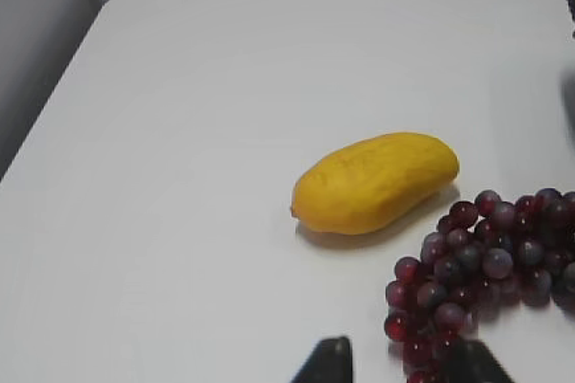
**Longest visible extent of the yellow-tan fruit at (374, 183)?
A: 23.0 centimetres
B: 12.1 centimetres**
B

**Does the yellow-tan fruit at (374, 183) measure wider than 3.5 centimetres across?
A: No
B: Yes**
B

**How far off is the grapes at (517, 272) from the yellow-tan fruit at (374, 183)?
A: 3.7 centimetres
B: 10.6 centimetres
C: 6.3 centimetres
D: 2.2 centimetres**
B

